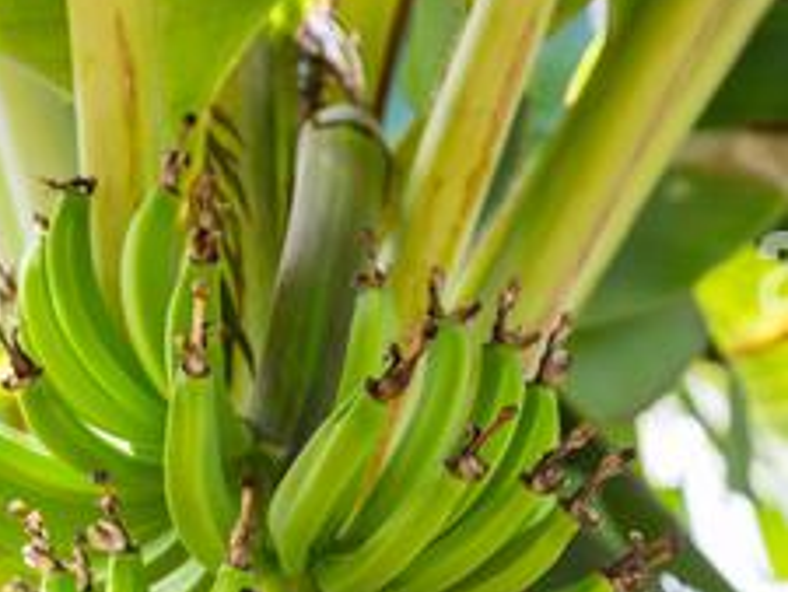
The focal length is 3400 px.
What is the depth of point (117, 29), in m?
1.803
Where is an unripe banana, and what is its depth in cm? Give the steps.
Position in the image: (197, 443)
Endpoints: (194, 285), (208, 565)
Span in pixels = sqrt((208 - 194)^2 + (565 - 285)^2) = 280 px
Physical span: about 13.7 cm
Depth = focal length * physical span / span in pixels = 3400 * 13.7 / 280 = 166.4 cm
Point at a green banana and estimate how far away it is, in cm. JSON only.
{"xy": [408, 471], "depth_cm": 168.6}
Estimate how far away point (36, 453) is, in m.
1.739
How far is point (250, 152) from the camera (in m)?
2.078
